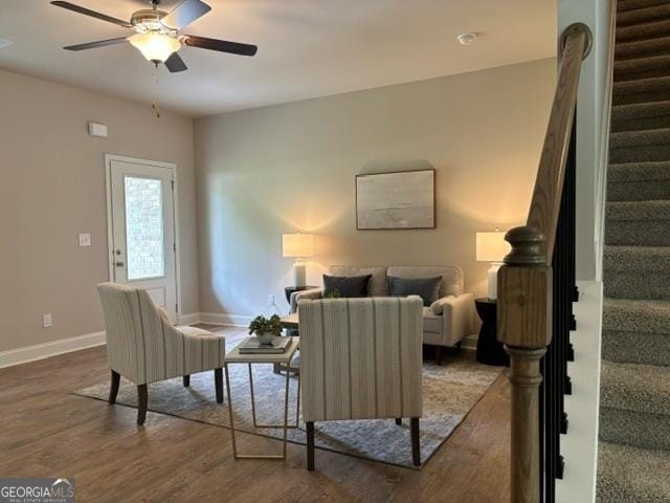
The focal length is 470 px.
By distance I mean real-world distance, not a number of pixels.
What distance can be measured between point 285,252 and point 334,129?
5.12ft

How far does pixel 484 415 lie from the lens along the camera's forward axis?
122 inches

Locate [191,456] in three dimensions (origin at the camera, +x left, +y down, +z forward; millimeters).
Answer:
(805, 1144, 2635)

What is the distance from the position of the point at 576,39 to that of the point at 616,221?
2.93 feet

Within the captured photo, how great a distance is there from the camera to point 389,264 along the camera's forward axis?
5.32 metres

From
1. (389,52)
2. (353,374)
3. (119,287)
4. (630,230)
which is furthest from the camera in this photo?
(389,52)

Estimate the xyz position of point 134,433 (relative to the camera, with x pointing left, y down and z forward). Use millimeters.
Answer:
(1256, 1138, 2953)

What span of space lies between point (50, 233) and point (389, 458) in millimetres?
4248

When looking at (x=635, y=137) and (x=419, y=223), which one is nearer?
(x=635, y=137)

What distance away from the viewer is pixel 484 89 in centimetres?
473

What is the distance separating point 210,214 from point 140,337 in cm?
365

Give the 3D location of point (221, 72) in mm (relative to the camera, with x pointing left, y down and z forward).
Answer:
(1124, -1766, 4664)

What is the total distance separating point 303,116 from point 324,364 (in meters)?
4.03

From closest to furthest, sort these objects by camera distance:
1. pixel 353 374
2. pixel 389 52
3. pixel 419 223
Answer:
pixel 353 374 → pixel 389 52 → pixel 419 223

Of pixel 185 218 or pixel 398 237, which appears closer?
pixel 398 237

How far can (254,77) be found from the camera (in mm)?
4812

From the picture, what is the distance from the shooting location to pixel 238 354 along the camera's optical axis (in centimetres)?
265

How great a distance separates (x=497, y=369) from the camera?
4.15 metres

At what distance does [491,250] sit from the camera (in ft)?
14.1

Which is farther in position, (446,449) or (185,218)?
(185,218)

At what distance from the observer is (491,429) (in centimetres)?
289

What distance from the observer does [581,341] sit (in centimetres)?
147

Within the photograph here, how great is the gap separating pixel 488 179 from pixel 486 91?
0.88 meters
